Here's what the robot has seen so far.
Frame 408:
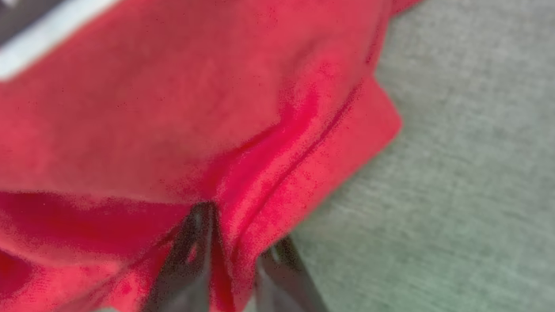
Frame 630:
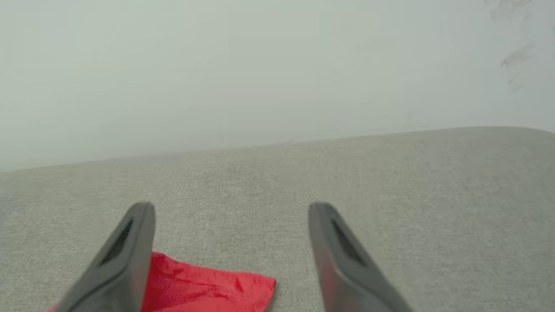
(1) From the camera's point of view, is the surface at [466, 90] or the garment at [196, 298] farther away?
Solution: The surface at [466, 90].
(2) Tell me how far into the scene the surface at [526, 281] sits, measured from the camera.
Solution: 0.299 metres.
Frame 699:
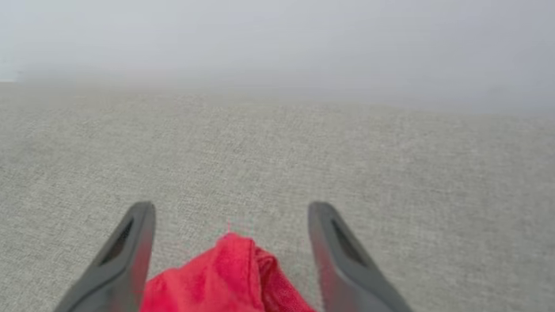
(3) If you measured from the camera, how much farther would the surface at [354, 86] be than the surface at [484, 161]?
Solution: 0.242 metres.
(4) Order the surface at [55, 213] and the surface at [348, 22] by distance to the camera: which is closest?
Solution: The surface at [55, 213].
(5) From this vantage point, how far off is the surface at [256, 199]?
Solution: 0.243 metres.
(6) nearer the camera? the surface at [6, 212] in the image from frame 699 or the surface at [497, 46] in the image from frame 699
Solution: The surface at [6, 212] in the image from frame 699.
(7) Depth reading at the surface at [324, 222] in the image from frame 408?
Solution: 0.093 metres.
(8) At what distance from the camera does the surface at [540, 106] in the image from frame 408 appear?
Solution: 0.087 metres.
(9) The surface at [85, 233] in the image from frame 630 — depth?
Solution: 0.372 metres.
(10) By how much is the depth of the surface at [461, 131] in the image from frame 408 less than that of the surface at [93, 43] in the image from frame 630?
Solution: 0.530 metres.
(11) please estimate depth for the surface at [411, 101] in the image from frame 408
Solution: 0.090 metres.
